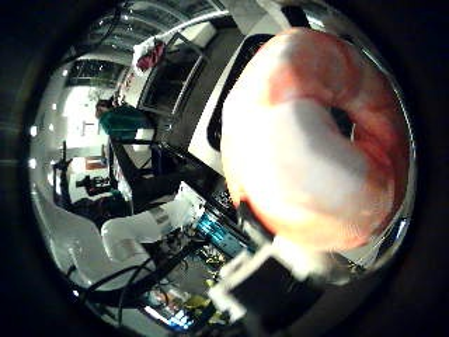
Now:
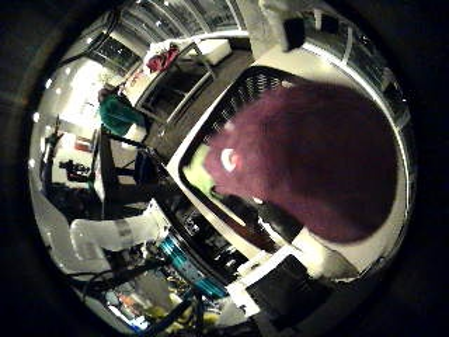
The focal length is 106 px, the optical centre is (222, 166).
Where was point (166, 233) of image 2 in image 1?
[202, 211]
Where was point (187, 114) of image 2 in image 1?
[189, 103]
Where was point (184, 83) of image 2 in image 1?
[178, 74]
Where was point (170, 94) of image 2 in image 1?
[167, 88]
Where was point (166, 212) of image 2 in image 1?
[198, 191]
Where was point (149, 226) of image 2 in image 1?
[184, 208]
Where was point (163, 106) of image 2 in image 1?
[164, 101]
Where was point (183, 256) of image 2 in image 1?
[221, 230]
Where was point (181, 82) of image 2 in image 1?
[175, 73]
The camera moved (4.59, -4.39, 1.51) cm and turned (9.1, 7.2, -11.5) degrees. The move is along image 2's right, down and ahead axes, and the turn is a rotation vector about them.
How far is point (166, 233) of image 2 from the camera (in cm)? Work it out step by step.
Match in image 1: (202, 211)
Lens distortion: too large to triangulate
Depth ≈ 31.2 cm
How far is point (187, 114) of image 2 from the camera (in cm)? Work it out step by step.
Match in image 1: (189, 103)
Lens distortion: too large to triangulate
Depth ≈ 132.6 cm
